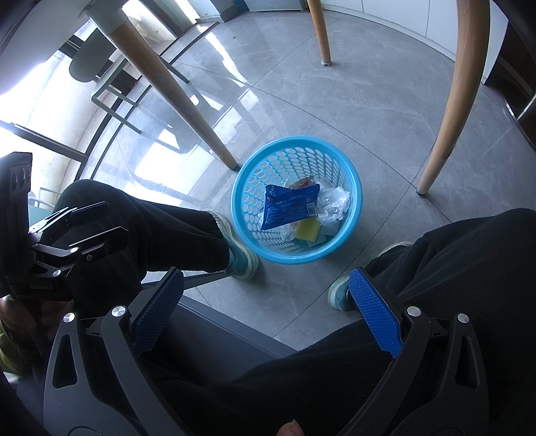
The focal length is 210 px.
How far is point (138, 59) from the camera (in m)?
0.24
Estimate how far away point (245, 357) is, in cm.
17.7
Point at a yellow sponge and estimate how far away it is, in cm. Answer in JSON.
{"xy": [307, 231], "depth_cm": 50.8}
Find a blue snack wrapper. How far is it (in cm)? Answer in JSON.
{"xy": [288, 206], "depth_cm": 48.5}
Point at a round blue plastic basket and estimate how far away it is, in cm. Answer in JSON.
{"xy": [241, 188], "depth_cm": 46.6}
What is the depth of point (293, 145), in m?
0.45
